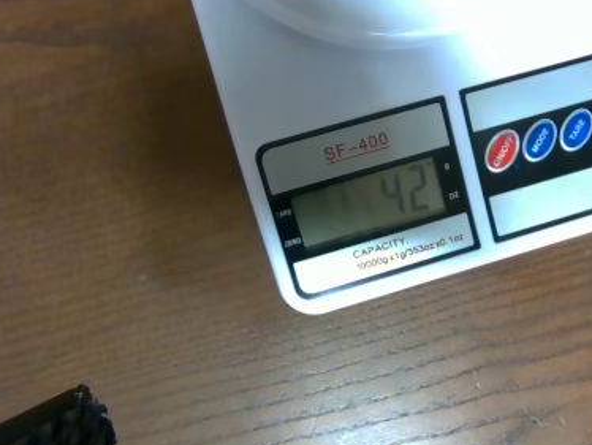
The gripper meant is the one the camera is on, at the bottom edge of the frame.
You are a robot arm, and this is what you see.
Report fingertip-to-scale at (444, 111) range. (Unit: millimetres) Digits only.
118
